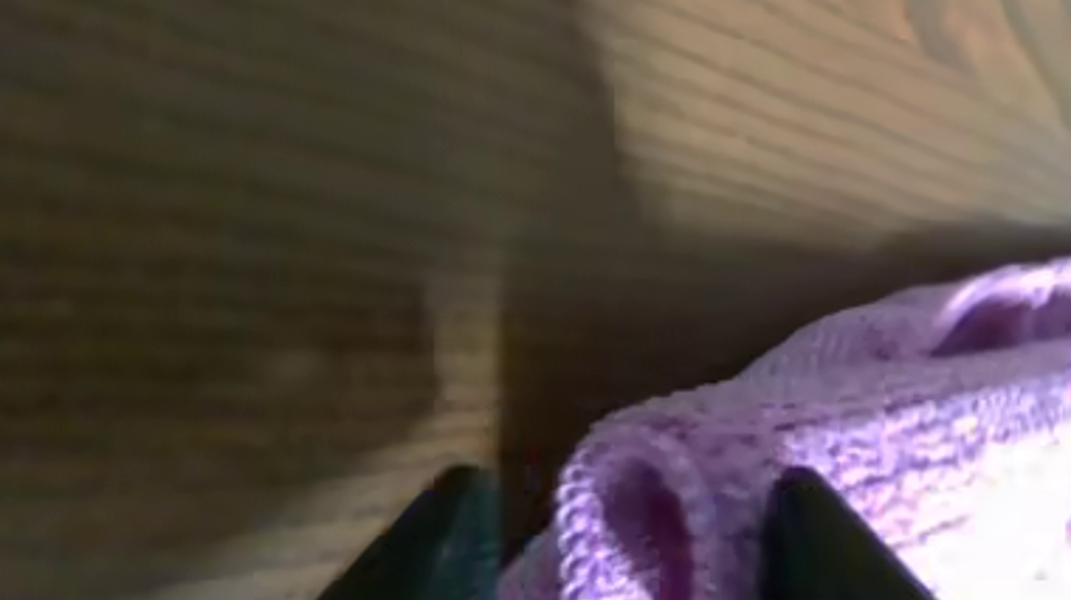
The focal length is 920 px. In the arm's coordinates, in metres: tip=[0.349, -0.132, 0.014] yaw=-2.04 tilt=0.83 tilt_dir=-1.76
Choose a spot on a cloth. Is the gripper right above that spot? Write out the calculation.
Cloth: pixel (985, 415)
Going straight down, the gripper lands at: (612, 511)
Gap right in the picture ~ 0.074 m
Gap up in the picture ~ -0.014 m (as if seen from straight overhead; perspective puts the point's pixel above the landing spot)
Picture right, in the arm's axes = (cos(yaw), sin(yaw)) = (cos(-2.04), sin(-2.04)) = (-0.452, -0.892)
Picture up, in the arm's axes = (-sin(yaw), cos(yaw)) = (0.892, -0.452)
Move = gap right * picture right + gap up * picture up = 0.074 * (-0.452, -0.892) + (-0.014) * (0.892, -0.452) = (-0.046, -0.060) m
New position = tip + move = (0.349, -0.132) + (-0.046, -0.060) = (0.303, -0.192) m
Length of the move = sqrt((-0.046)**2 + (-0.060)**2) = 0.076 m
Lined up (within 0.02 m)? 0.076 >= 0.02, so no
